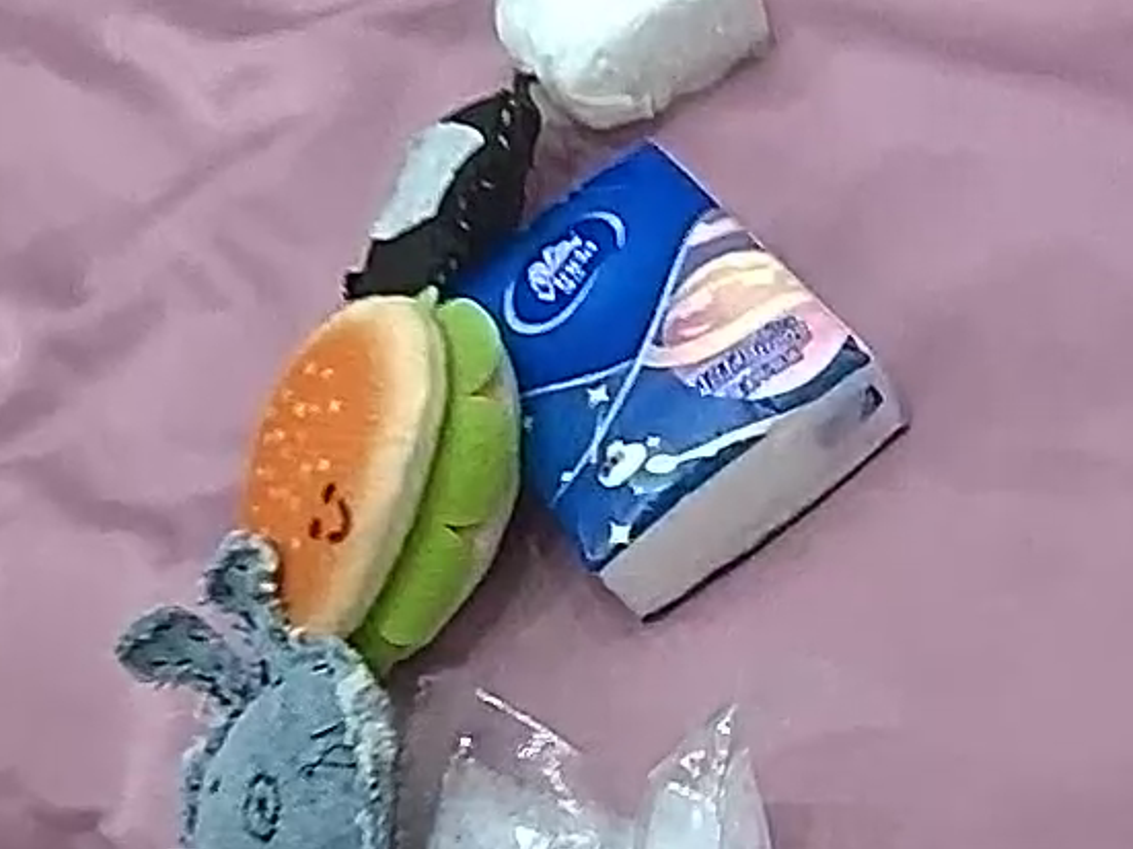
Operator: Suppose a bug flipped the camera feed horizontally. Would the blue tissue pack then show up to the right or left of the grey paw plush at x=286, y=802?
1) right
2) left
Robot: 2
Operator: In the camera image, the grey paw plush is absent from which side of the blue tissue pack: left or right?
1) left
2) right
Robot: 2
